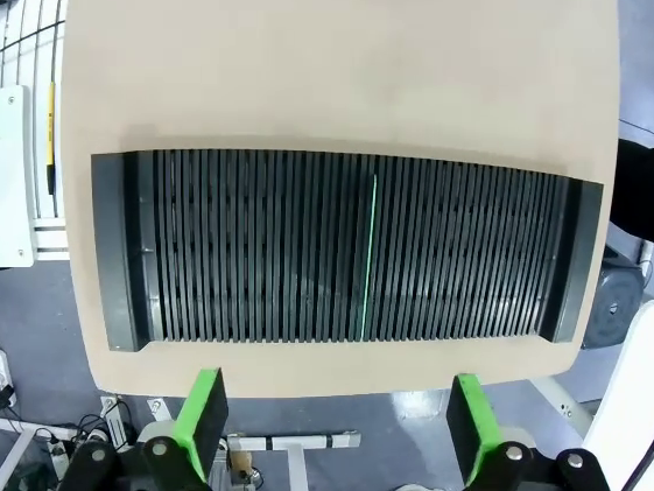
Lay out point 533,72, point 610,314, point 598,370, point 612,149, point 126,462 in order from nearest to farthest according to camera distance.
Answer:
point 126,462 → point 533,72 → point 612,149 → point 610,314 → point 598,370

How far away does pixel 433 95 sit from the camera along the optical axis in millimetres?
371

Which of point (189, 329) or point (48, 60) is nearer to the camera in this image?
point (189, 329)

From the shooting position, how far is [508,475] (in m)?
0.078

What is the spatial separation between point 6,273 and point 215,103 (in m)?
1.434

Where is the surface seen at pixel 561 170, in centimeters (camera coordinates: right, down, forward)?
(25.8, -8.5, 40.8)

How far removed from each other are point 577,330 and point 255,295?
0.403 m

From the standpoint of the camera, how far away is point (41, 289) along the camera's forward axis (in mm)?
1271

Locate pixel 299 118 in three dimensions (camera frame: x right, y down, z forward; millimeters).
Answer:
(-25, -114, 363)

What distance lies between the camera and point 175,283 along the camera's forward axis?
36.4cm

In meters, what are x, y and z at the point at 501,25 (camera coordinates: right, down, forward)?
(0.176, -0.226, 0.359)

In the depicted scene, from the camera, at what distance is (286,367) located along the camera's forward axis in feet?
1.384

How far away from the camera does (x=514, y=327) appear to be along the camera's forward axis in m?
0.421

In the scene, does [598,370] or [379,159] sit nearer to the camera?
[379,159]

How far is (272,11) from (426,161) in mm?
196

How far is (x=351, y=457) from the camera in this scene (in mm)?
1610

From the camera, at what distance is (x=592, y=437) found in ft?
1.814

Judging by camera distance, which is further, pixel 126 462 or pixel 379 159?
pixel 379 159

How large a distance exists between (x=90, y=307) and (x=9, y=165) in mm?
259

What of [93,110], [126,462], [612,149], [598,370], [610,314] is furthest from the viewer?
[598,370]

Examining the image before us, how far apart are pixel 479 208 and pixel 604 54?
26.2 cm

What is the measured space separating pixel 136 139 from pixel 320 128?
169 mm

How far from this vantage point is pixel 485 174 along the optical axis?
0.374m
